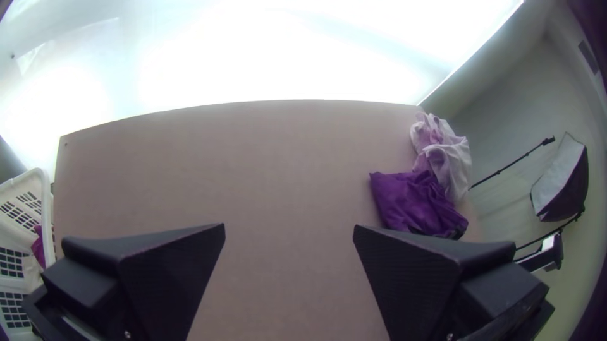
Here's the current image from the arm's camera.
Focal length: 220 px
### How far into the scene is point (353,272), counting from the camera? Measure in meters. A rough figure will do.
~0.37 m.

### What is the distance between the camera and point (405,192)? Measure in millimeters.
~458 mm.

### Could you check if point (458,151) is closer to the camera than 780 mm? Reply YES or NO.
YES.

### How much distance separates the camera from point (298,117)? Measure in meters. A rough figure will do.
~0.48 m.

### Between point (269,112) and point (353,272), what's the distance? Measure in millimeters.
~371 mm.

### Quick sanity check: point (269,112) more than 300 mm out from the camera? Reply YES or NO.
YES.

